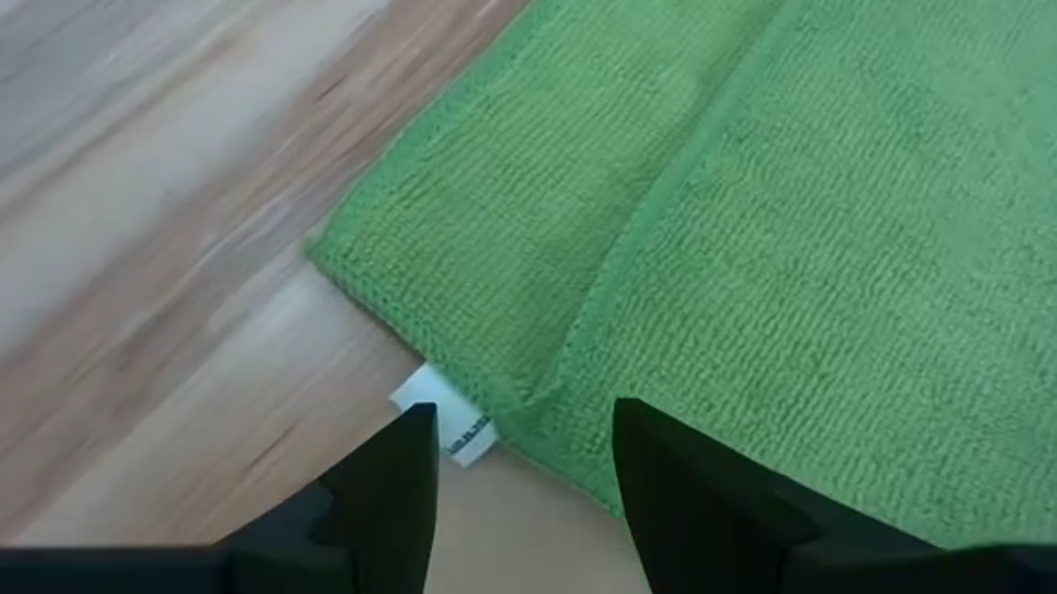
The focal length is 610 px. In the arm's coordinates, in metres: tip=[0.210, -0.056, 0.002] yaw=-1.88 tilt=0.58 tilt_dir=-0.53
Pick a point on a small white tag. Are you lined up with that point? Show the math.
Small white tag: pixel (468, 434)
Going straight down, the gripper lands at: (509, 430)
Gap right in the picture ≈ -0.008 m
Gap up in the picture ≈ -0.001 m
Picture right, in the arm's axes = (cos(yaw), sin(yaw)) = (cos(-1.88), sin(-1.88)) = (-0.304, -0.953)
Picture up, in the arm's axes = (-sin(yaw), cos(yaw)) = (0.953, -0.304)
Move = gap right · picture right + gap up · picture up = -0.008 · (-0.304, -0.953) + (-0.001) · (0.953, -0.304) = (0.001, 0.008) m
Goal = tip + move = (0.210, -0.056) + (0.001, 0.008) = (0.211, -0.048) m
Distance to move = √(0.001² + 0.008²) = 0.008 m
Lined up (within 0.02 m)? 0.008 < 0.02, so yes
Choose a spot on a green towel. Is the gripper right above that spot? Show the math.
Green towel: pixel (708, 215)
Going straight down, the gripper lands at: (509, 430)
Gap right in the picture ≈ 0.046 m
Gap up in the picture ≈ 0.048 m
Picture right, in the arm's axes = (cos(yaw), sin(yaw)) = (cos(-1.88), sin(-1.88)) = (-0.304, -0.953)
Picture up, in the arm's axes = (-sin(yaw), cos(yaw)) = (0.953, -0.304)
Move = gap right · picture right + gap up · picture up = 0.046 · (-0.304, -0.953) + 0.048 · (0.953, -0.304) = (0.032, -0.058) m
Goal = tip + move = (0.210, -0.056) + (0.032, -0.058) = (0.242, -0.114) m
Distance to move = √(0.032² + (-0.058)²) = 0.066 m
Lined up (within 0.02 m)? 0.066 ≥ 0.02, so no
